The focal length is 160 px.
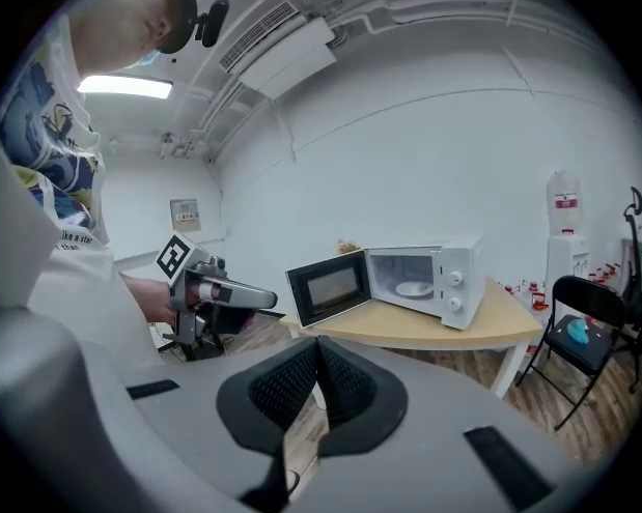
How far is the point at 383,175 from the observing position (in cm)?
119.8

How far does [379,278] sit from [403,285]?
0.12 metres

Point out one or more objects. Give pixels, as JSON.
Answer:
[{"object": "microwave", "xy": [426, 279]}]

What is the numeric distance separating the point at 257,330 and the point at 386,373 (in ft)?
7.79

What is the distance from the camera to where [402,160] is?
1092 mm

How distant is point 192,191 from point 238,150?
1027 mm

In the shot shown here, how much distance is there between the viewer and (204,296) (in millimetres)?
180

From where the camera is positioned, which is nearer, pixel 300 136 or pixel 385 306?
pixel 385 306

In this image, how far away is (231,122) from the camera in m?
1.72

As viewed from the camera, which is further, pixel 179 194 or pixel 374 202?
pixel 179 194

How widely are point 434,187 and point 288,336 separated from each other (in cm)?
212.2

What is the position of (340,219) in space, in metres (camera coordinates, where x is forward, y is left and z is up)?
(1.463, -0.187, 0.355)

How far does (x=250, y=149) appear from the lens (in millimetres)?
1894

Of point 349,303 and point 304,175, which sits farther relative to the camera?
point 304,175

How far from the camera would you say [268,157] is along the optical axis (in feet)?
5.78

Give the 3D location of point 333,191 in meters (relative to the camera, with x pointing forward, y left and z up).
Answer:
(1.446, -0.121, 0.630)

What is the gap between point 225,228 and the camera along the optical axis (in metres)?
2.49

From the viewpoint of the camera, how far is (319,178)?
1.49 meters
